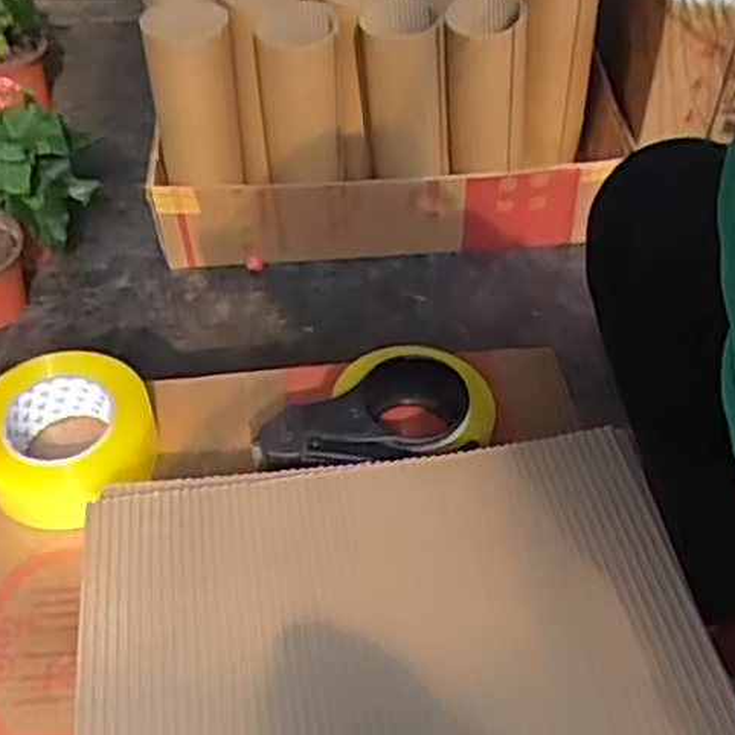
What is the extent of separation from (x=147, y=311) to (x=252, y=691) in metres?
0.784

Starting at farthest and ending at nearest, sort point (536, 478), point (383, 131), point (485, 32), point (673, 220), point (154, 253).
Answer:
point (154, 253)
point (383, 131)
point (485, 32)
point (673, 220)
point (536, 478)

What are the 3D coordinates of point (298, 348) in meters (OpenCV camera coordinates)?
(-0.089, -0.024, 1.203)

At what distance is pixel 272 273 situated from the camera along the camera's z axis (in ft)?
4.238

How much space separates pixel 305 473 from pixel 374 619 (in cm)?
11.3

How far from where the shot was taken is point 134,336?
118.5 cm

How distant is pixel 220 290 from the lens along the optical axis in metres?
1.259

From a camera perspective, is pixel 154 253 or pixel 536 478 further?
pixel 154 253

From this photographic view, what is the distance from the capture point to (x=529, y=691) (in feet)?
1.683

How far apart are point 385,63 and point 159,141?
0.335 meters

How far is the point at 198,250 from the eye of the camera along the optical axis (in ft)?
4.223

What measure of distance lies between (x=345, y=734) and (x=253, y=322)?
2.496 feet

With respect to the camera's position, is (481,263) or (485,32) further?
(481,263)

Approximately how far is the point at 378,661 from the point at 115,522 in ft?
0.613

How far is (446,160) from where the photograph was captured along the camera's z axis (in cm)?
115.7

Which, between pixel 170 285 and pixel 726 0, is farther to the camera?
pixel 170 285

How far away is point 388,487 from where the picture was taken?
59.9 cm

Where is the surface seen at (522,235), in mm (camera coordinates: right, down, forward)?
(202, -172, 1238)

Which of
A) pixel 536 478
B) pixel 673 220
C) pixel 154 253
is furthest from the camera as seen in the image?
pixel 154 253

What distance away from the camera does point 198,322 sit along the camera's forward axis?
1.200m

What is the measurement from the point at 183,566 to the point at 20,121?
2.592ft

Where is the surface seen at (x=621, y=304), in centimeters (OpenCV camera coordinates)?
(19.3, -4.8, 71.9)

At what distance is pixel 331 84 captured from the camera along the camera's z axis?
3.613 ft
